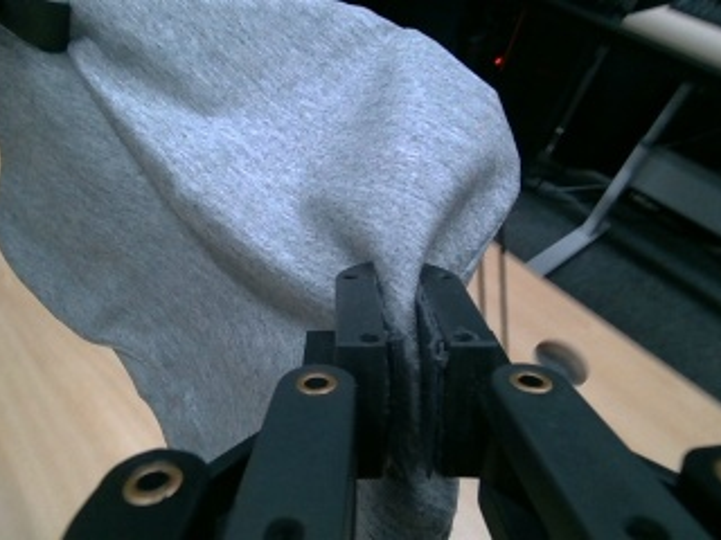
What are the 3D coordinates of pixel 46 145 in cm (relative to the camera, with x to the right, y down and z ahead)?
(-11.8, -4.7, 18.0)

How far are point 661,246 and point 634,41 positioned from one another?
3.766 ft

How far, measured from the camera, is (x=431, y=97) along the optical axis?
0.141 m

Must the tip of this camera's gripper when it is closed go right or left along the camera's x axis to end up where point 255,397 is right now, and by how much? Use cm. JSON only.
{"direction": "left", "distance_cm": 4.0}

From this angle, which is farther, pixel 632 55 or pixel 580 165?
pixel 580 165

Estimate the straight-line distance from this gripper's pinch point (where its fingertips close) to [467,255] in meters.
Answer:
0.037

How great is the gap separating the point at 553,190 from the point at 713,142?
513 mm

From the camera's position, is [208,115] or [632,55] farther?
[632,55]

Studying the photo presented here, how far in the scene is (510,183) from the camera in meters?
0.164

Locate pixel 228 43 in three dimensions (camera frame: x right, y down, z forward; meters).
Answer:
(-0.044, -0.076, 0.162)

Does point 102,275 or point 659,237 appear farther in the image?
point 659,237

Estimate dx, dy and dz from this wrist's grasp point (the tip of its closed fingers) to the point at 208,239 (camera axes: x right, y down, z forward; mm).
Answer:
(-52, -16, 33)

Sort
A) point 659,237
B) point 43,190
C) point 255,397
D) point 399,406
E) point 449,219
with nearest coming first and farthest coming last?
point 399,406 < point 449,219 < point 255,397 < point 43,190 < point 659,237

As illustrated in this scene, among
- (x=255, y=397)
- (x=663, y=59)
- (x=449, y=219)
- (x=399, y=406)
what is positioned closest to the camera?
(x=399, y=406)

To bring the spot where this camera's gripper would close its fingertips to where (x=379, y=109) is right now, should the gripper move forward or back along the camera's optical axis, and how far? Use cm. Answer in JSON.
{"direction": "forward", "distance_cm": 2.7}

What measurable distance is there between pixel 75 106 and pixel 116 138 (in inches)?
0.85

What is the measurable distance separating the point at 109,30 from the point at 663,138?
1.776m

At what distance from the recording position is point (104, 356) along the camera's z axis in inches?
13.94

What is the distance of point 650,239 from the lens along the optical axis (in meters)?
1.828

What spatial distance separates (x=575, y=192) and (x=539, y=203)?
19.5cm

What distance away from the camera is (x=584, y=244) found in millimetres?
1671

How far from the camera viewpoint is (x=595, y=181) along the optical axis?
2007 mm

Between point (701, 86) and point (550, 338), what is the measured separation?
68.4 centimetres

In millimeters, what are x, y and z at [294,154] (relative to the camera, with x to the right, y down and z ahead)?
(-21, -36, 151)

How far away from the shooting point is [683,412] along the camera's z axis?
1.421 ft

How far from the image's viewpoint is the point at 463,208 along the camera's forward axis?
0.445 feet

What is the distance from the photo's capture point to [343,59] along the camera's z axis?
16.2 centimetres
